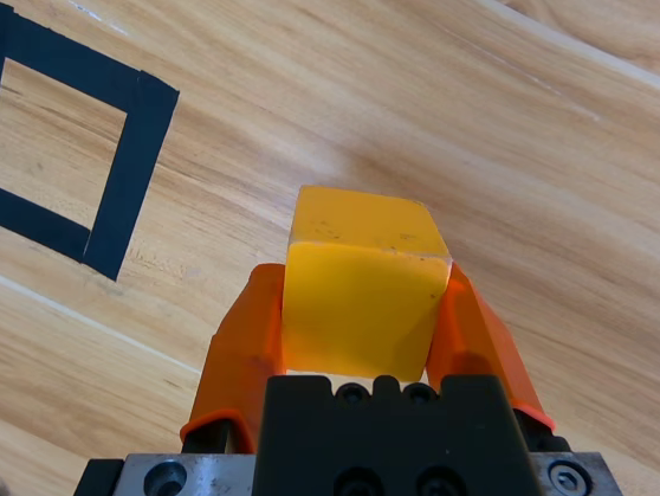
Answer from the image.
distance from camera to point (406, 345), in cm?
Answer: 13.0 cm
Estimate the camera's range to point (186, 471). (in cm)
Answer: 7.8 cm
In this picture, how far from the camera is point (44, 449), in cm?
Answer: 27.7 cm
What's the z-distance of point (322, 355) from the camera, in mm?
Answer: 132 mm
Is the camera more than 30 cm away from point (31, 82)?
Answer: no
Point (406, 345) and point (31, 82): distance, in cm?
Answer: 20.9 cm
